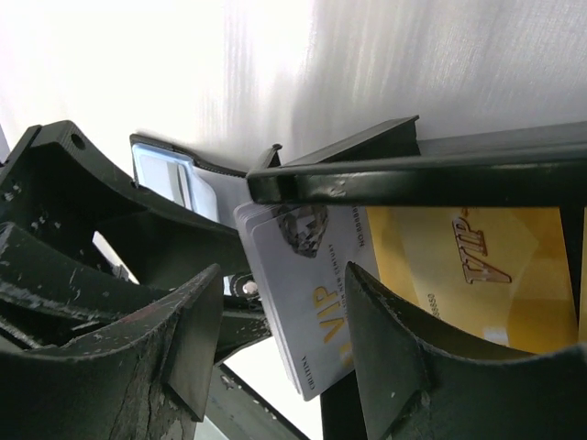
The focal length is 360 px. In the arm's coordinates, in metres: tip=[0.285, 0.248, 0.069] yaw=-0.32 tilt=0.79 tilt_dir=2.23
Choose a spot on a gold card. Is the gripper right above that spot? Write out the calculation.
Gold card: pixel (486, 269)
Going straight down, the gripper lands at: (353, 225)
Offset right in the image ≈ 0.067 m
Offset up in the image ≈ 0.012 m, after correcting for the viewing angle (in raw pixels, the point is below the landing spot)
Image right, in the arm's axes = (cos(yaw), sin(yaw)) = (cos(-0.32), sin(-0.32)) = (0.949, -0.315)
Image up, in the arm's axes = (-sin(yaw), cos(yaw)) = (0.315, 0.949)
Move = offset right × image right + offset up × image up = 0.067 × (0.949, -0.315) + 0.012 × (0.315, 0.949) = (0.067, -0.010) m
Target = tip + move = (0.285, 0.248) + (0.067, -0.010) = (0.352, 0.238) m
Distance to move = √(0.067² + (-0.010)²) = 0.068 m
Lined up (within 0.02 m)? 0.068 ≥ 0.02, so no
